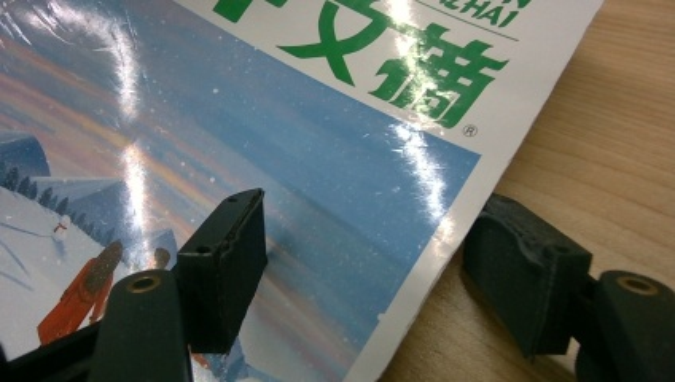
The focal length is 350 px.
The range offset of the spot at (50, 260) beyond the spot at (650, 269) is 26 millimeters.
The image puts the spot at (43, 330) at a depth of 107 millimeters.
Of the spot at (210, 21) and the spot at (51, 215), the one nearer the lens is the spot at (51, 215).
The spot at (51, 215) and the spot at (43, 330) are 44 millimeters apart.
